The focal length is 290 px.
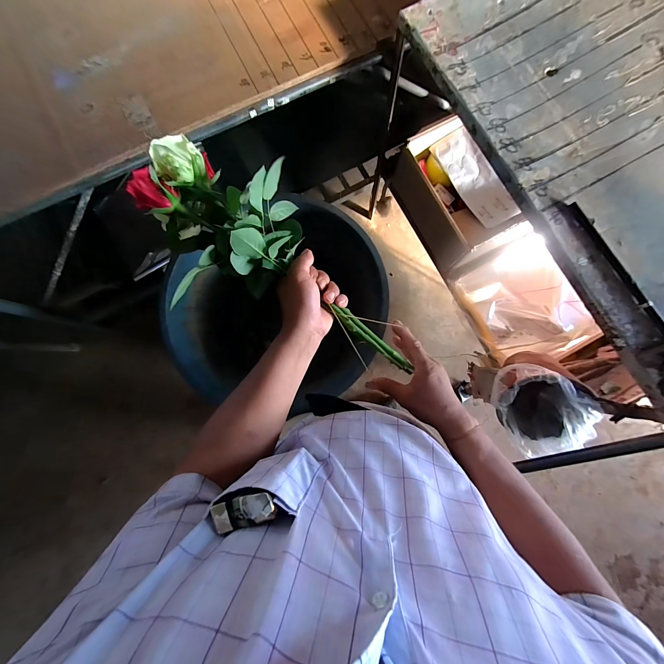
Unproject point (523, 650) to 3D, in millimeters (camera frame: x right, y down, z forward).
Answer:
(110, 183, 166)

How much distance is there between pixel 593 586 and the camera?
0.278 meters

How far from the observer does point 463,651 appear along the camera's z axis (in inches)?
6.32

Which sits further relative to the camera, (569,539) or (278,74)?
(278,74)

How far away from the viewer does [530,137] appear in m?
0.563

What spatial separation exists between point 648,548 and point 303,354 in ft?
5.964

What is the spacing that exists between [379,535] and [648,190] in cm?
74.9

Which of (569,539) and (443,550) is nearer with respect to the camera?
(443,550)

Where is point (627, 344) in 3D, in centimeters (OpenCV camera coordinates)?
(51.1, 2.2, 49.9)

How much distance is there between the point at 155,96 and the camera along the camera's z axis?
662 mm

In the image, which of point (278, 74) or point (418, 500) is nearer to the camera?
point (418, 500)

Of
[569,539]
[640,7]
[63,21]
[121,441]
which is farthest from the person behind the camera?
[121,441]

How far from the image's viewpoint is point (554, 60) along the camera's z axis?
567 mm

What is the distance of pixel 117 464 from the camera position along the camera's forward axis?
130.1cm

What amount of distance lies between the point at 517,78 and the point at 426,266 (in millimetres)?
791

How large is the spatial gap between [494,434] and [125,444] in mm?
1647

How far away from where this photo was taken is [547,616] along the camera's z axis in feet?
0.638

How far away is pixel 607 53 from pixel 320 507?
91.1 cm

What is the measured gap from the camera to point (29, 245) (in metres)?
0.995

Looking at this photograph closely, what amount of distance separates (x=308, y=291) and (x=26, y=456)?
1.600 m

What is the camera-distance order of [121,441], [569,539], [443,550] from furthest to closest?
[121,441], [569,539], [443,550]

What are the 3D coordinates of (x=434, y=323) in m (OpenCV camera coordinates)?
(0.474, -0.039, 1.330)

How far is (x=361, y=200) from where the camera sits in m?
1.371
